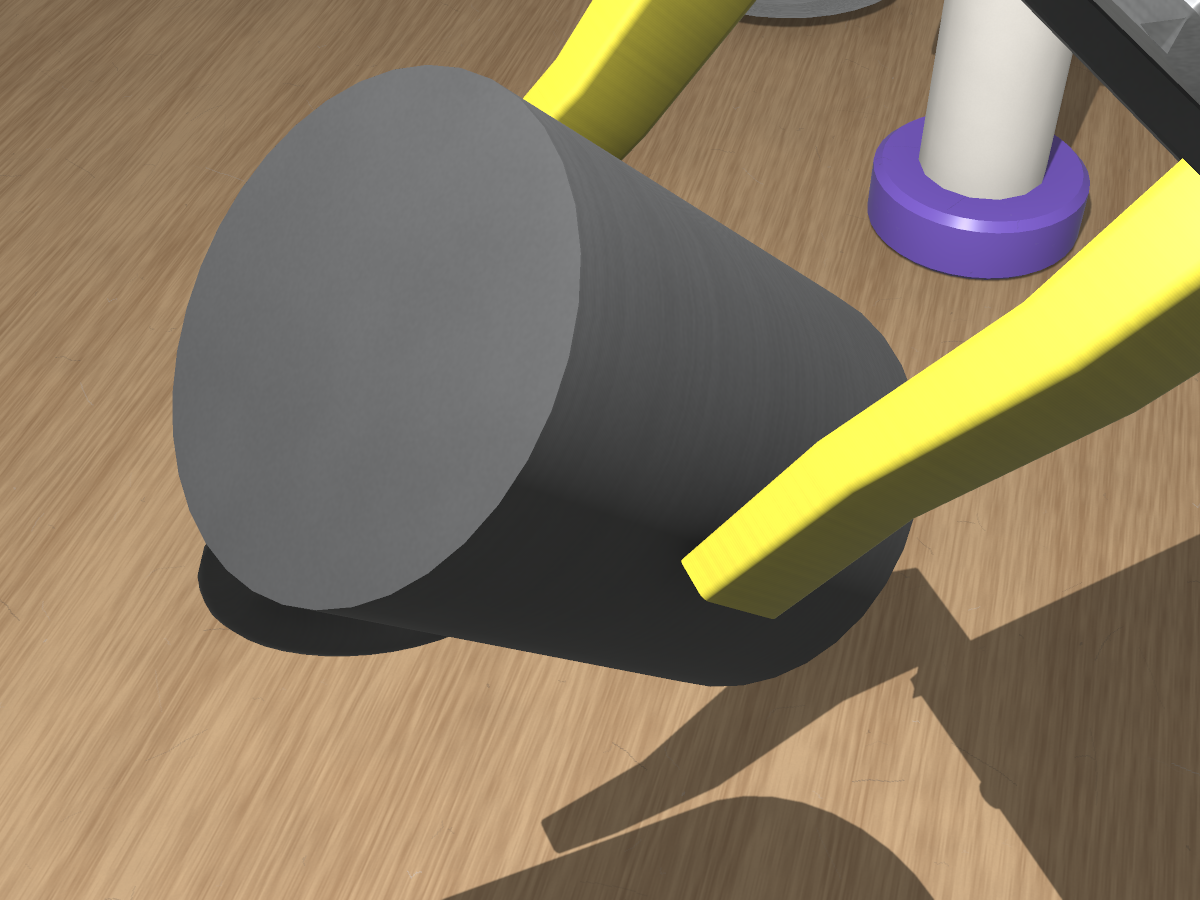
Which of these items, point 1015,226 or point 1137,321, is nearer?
point 1137,321

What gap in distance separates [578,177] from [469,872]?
1.263 ft

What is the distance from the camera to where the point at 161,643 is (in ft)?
1.992

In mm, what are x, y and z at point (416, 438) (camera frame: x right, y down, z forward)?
(-23, -1, 199)

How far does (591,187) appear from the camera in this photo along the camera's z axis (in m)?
0.198

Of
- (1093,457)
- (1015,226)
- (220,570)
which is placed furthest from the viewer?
(1015,226)

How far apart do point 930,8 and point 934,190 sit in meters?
0.256

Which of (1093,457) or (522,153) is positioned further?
(1093,457)

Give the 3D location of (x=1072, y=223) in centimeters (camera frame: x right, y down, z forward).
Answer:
(23.2, -11.1, 76.6)

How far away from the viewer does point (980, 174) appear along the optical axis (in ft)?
2.473

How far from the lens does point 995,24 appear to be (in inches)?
27.62

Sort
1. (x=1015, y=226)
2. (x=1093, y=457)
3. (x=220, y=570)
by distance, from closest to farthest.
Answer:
1. (x=220, y=570)
2. (x=1093, y=457)
3. (x=1015, y=226)

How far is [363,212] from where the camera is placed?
21.5 centimetres

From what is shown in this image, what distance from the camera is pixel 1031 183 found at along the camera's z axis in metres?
0.764

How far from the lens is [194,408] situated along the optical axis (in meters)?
0.227

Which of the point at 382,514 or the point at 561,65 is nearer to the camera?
the point at 382,514

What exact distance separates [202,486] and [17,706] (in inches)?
16.07

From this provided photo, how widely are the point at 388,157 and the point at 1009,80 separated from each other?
0.564 meters

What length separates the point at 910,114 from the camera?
0.884 meters

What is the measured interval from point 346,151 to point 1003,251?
1.926 feet

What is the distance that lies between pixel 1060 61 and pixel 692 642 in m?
0.558

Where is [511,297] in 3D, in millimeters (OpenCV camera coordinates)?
(-11, -19, 194)

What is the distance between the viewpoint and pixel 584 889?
52.9 cm
